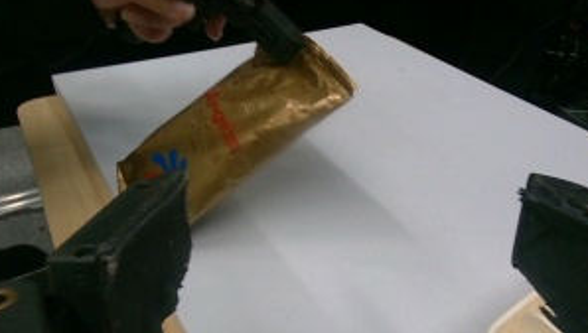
The spot at pixel (581, 306) from the spot at pixel (148, 81), distance (cm)?
=> approx. 53.9 centimeters
Kindly provide the distance between the spot at pixel (385, 278) and the pouch at (237, 134). Use cm.
=> approx. 14.9 centimeters
